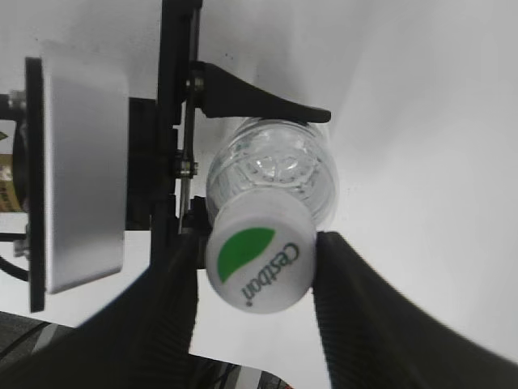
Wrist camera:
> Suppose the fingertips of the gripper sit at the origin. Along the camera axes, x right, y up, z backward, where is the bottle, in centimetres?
0.4, 1.2, 1.5
